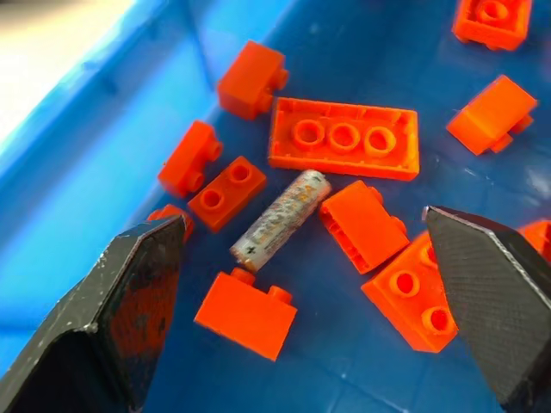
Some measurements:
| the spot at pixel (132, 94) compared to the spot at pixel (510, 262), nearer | spot at pixel (510, 262) |
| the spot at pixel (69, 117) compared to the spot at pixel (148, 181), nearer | spot at pixel (69, 117) |
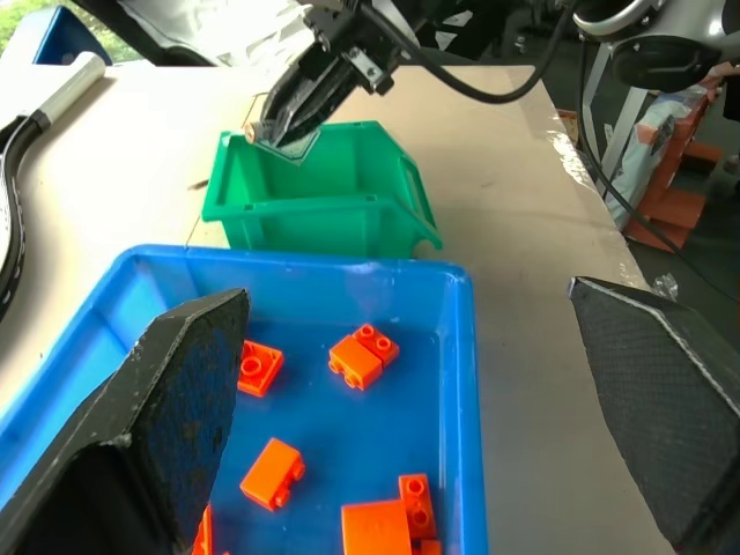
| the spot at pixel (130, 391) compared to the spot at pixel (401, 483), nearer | spot at pixel (130, 391) |
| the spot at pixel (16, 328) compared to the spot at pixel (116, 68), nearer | spot at pixel (16, 328) |
